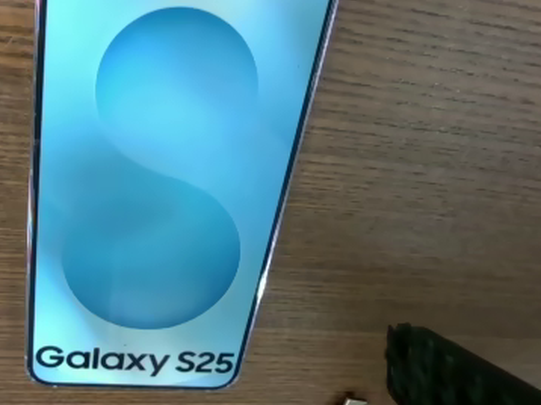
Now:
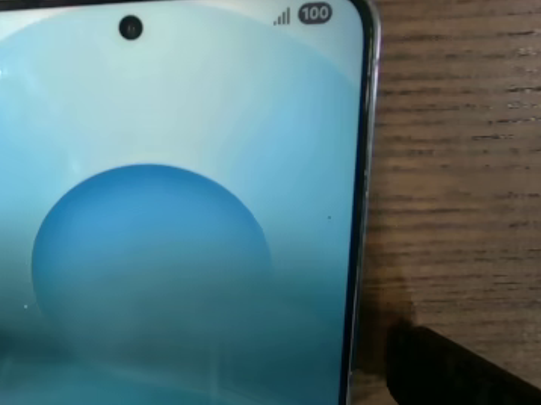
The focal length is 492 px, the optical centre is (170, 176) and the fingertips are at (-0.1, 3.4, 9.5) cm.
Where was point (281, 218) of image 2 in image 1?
[269, 60]
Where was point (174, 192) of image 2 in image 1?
[206, 31]
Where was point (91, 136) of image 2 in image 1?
out of view
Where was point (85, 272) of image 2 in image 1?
[133, 81]
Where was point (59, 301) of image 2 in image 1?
[111, 102]
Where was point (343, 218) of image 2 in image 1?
[306, 70]
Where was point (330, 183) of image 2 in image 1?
[302, 43]
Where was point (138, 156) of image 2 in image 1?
[187, 1]
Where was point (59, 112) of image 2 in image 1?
out of view
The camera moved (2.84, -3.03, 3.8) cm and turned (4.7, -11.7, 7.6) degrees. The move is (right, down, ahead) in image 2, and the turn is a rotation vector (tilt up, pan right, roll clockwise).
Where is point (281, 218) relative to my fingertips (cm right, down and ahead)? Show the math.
In image 1: (269, 60)
Lens distortion: small
Corrected for the turn = (269, 60) rotated by (-4.7, 11.7, -7.6) degrees = (362, 77)
Shift in y = 77 - 218 = -141 px
Pixels from centre = 77 - 176 = -99 px
Depth = (focal length * move down - pixels from centre * move ahead) / shift = (492 * (-3.03) - (-99) * 3.8) / (-141) = (-1490.76 - (-376.2)) / (-141) = -1114.56 / (-141) = 7.9 cm
Right of the camera = (x - centre x) * depth / focal length = (281 - 170) * 7.9 / 492 = 1.8 cm
Down from the camera = (y - centre y) * depth / focal length = (218 - 176) * 7.9 / 492 = 0.7 cm
From the fingertips = (right, down, depth) - fingertips = (1.8, 0.7, 7.9) - (-0.1, 3.4, 9.5) = (1.9, -2.7, -1.6) cm
Would closing now pinch that exact spot? no
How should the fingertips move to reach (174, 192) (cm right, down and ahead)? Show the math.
In image 1: (206, 31)
Lens distortion: small
Corrected for the turn = (206, 31) rotated by (-4.7, 11.7, -7.6) degrees = (290, 60)
Shift in y = 60 - 192 = -132 px
Pixels from centre = 60 - 176 = -116 px
Depth = (focal length * move down - pixels from centre * move ahead) / shift = (492 * (-3.03) - (-116) * 3.8) / (-132) = (-1490.76 - (-440.8)) / (-132) = -1049.96 / (-132) = 8.0 cm
Right of the camera = (x - centre x) * depth / focal length = (174 - 170) * 8.0 / 492 = 0.1 cm
Down from the camera = (y - centre y) * depth / focal length = (192 - 176) * 8.0 / 492 = 0.3 cm
From the fingertips = (right, down, depth) - fingertips = (0.1, 0.3, 8.0) - (-0.1, 3.4, 9.5) = (0.2, -3.1, -1.5) cm
Would closing now pinch that exact spot? no
